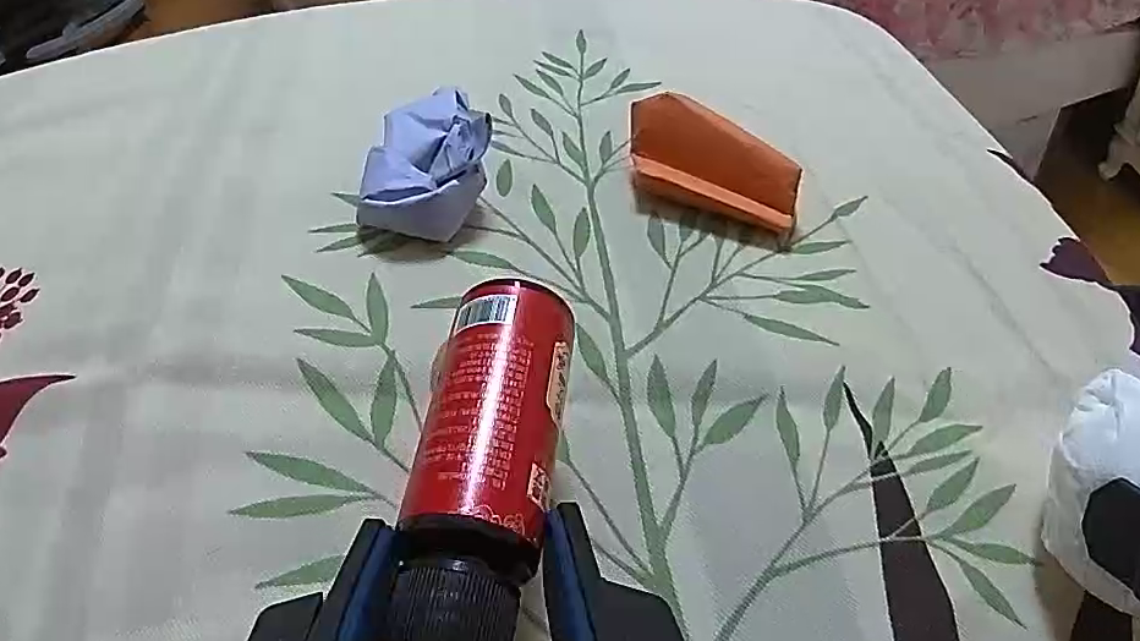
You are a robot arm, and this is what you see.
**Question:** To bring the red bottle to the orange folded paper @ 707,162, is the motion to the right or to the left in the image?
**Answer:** Right

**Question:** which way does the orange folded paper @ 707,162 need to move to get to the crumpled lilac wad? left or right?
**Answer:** Left

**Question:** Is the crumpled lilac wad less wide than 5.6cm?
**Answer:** Yes

